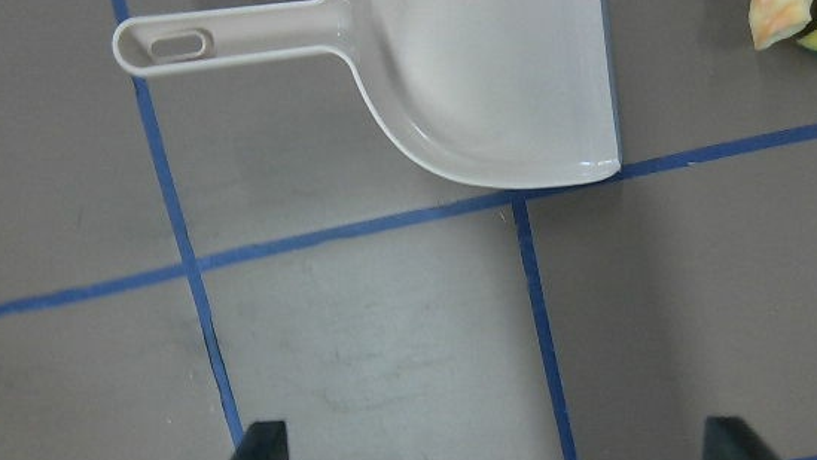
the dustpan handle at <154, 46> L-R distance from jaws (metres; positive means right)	-0.18
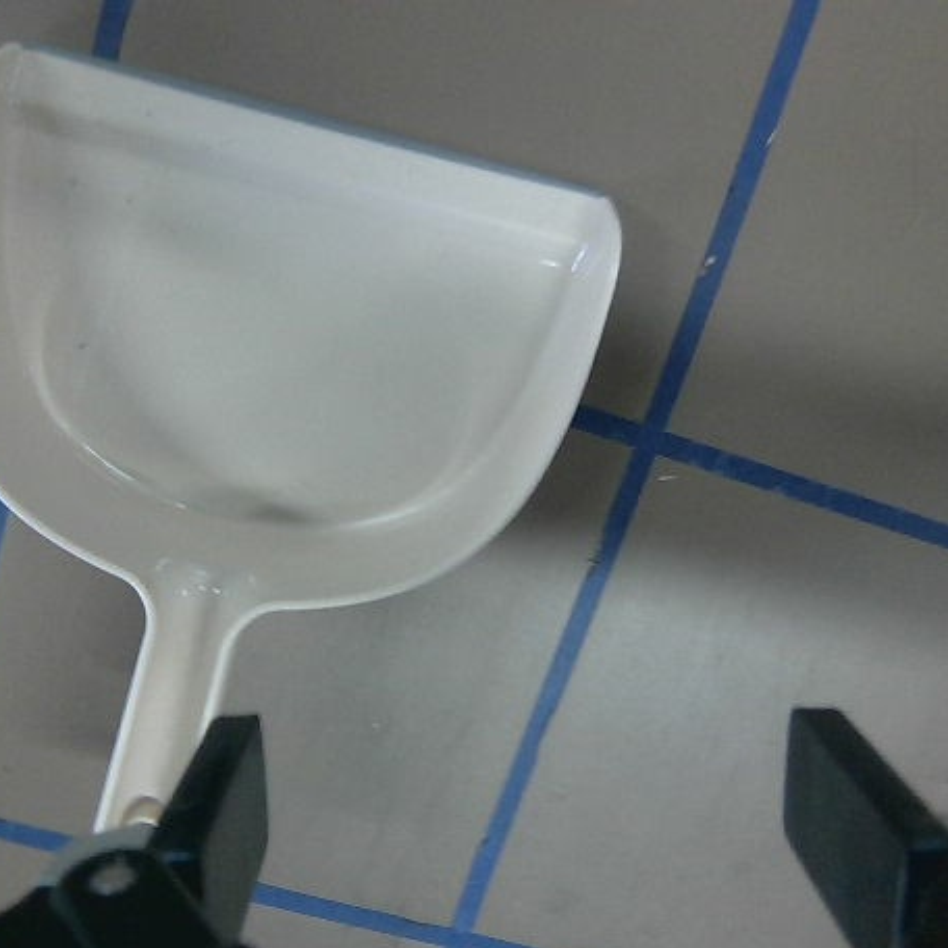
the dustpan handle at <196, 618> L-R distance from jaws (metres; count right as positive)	-0.10
